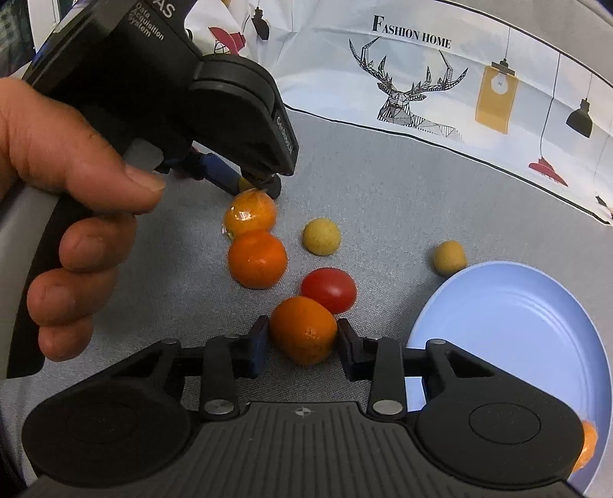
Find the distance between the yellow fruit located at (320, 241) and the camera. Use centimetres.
19.5 centimetres
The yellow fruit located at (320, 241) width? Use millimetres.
27 millimetres
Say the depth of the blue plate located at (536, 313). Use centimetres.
16.4 centimetres
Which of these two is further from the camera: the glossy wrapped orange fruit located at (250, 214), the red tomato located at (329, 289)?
the glossy wrapped orange fruit
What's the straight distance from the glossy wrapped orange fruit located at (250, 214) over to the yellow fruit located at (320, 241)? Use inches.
2.0 inches
